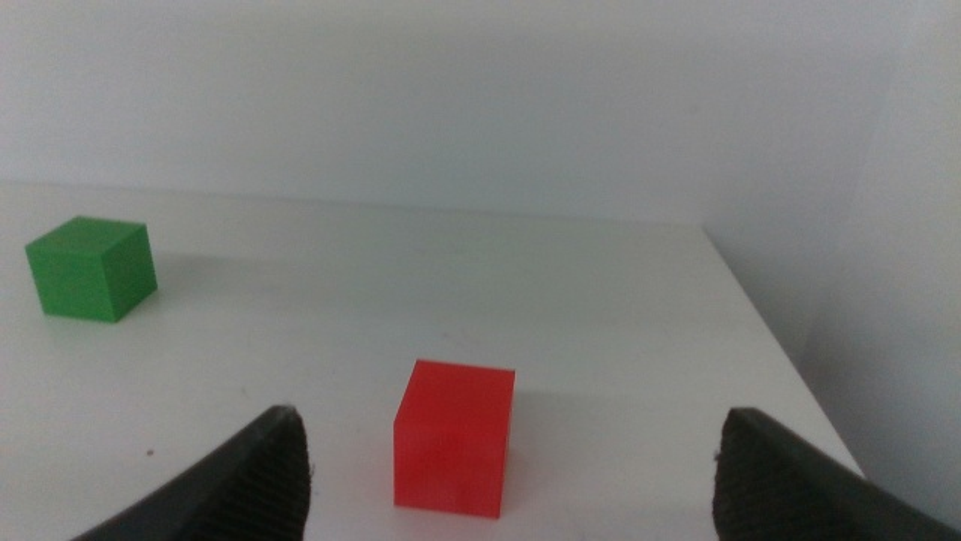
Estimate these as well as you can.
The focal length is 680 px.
(1) If arms enter from the left and right edges of the photo and the nearer arm always does the grasp, should the right arm take the green cube @ (92,269)?
Solution: No
(2) After turning the image 90 degrees counterclockwise, is the green cube @ (92,269) below or above the red cube @ (455,436)?
Solution: Below
